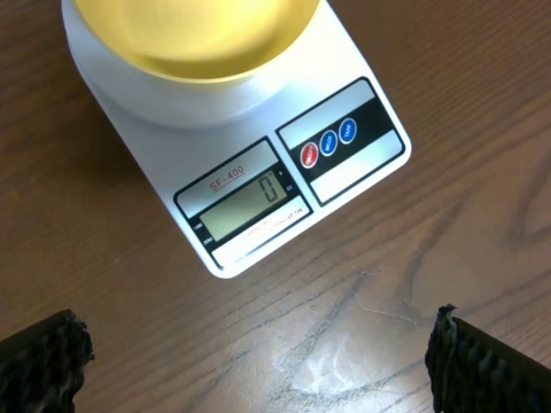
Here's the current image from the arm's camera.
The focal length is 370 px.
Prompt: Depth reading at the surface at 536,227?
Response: Approx. 26.8cm

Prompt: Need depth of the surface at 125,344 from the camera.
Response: Approx. 23.2cm

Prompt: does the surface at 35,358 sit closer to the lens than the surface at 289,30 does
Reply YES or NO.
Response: YES

